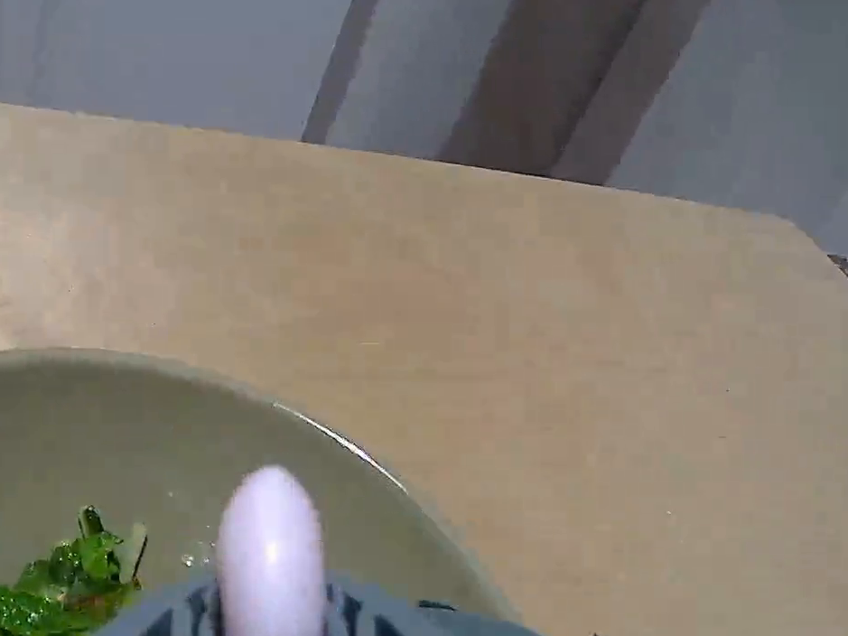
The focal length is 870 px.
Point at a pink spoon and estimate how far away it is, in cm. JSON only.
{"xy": [270, 628], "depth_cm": 10.5}
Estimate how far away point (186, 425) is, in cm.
27.8
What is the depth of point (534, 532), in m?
0.392
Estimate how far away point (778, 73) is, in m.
2.204
